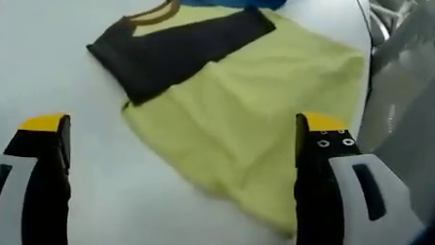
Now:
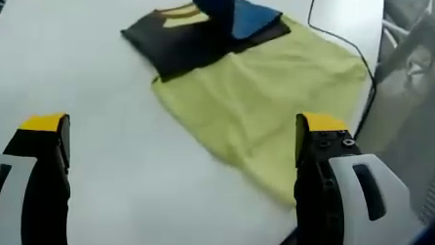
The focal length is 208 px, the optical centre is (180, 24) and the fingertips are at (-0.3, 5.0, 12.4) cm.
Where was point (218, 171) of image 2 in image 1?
[206, 204]
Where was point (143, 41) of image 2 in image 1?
[111, 57]
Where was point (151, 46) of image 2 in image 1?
[120, 63]
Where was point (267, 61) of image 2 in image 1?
[252, 66]
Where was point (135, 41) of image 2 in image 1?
[102, 58]
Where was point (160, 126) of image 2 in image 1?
[136, 158]
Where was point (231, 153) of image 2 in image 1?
[219, 184]
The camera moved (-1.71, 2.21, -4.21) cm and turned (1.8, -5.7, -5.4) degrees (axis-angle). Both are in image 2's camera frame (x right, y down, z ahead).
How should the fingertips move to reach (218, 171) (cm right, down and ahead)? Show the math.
Match in image 1: (206, 204)
Lens distortion: too large to triangulate
Depth ≈ 16.8 cm
Right of the camera ≈ 3.9 cm
Down from the camera ≈ 14.8 cm
From the fingertips = (right, down, depth) − fingertips = (3.9, 14.8, 16.8) − (-0.3, 5.0, 12.4) = (4.2, 9.8, 4.4) cm
Is that point where the fingertips would close? no
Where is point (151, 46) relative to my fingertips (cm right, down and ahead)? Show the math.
Match in image 1: (120, 63)
Lens distortion: small
Without the rotation = (120, 63) rotated by (-1.8, 5.7, 5.4) degrees = (138, 64)
Disparity in y = 64 − 46 = 18 px
Pixels from centre = 64 − 24 = 40 px
Depth = (focal length × move down − pixels from centre × move ahead) ÷ disparity = (208 × 2.21 − 40 × (-4.21)) ÷ 18 = (459.68 − (-168.4)) ÷ 18 = 628.08 ÷ 18 = 34.9 cm
Right of the camera = (x − centre x) × depth ÷ focal length = (151 − 180) × 34.9 ÷ 208 = -4.9 cm
Down from the camera = (y − centre y) × depth ÷ focal length = (46 − 24) × 34.9 ÷ 208 = 3.7 cm
From the fingertips = (right, down, depth) − fingertips = (-4.9, 3.7, 34.9) − (-0.3, 5.0, 12.4) = (-4.6, -1.3, 22.5) cm
Is that point where the fingertips would close? no
